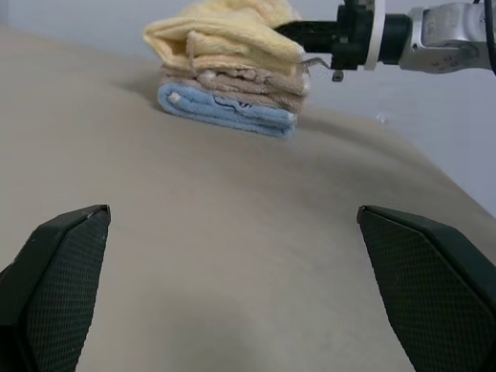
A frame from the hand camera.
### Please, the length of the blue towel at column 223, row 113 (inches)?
My estimate is 5.8 inches.

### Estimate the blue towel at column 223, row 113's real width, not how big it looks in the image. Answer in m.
That'd be about 0.028 metres.

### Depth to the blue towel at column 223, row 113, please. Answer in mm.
About 391 millimetres from the camera.

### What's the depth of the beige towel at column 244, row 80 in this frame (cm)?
38.3 centimetres, roughly.

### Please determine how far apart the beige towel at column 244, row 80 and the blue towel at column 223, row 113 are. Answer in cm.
About 3.9 centimetres apart.

